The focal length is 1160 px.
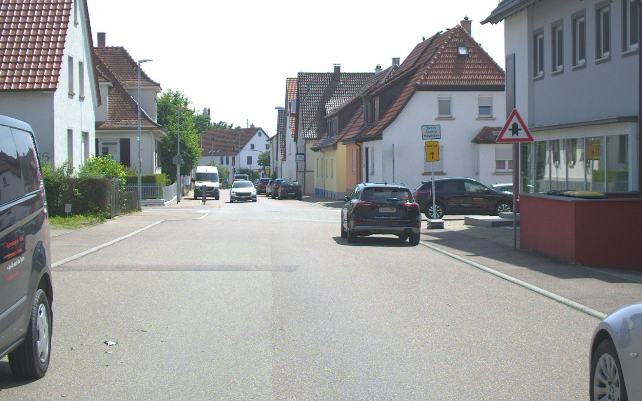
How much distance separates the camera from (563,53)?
32.4 meters

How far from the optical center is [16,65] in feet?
131

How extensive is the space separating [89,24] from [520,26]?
1730cm

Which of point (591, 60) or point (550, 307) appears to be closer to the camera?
point (550, 307)

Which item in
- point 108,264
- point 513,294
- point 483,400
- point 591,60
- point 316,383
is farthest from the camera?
point 591,60

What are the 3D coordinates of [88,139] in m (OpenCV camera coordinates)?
(-8.92, -2.31, 44.45)

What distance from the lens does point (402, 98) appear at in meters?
64.1

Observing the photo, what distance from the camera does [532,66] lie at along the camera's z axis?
35039 mm

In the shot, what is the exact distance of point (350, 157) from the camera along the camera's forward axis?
7964 centimetres

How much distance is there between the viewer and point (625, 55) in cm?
2731

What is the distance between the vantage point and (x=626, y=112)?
89.2ft

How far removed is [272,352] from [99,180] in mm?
27884

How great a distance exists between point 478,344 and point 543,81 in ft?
80.0

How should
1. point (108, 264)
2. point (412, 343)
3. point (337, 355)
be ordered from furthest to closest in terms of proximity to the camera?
point (108, 264)
point (412, 343)
point (337, 355)

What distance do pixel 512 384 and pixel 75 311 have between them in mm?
6314

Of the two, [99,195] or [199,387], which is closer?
[199,387]

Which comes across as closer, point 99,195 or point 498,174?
point 99,195

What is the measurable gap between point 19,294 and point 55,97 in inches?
1289

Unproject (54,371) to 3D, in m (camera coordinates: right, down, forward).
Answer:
(-2.07, 1.31, 9.01)

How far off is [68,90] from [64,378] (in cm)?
3252

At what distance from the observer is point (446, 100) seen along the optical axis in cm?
5968

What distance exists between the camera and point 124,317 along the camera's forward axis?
13055mm

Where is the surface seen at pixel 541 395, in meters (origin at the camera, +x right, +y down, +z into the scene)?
(1.61, 1.42, 8.52)
